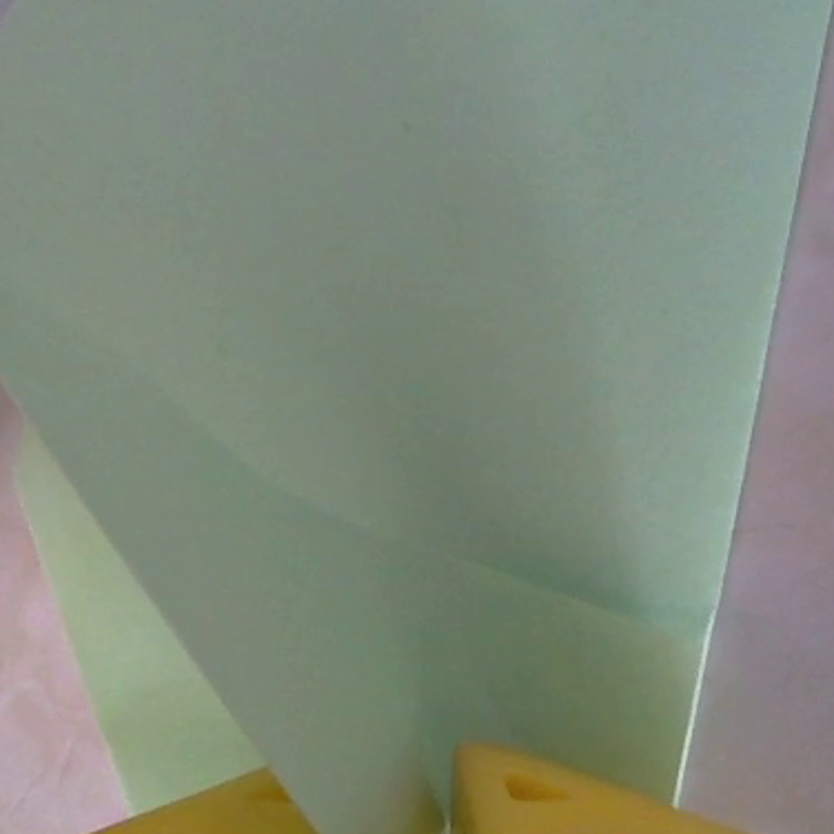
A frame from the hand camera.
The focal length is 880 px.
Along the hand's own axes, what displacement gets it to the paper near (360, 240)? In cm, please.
Left 1cm; up 5cm; forward 5cm

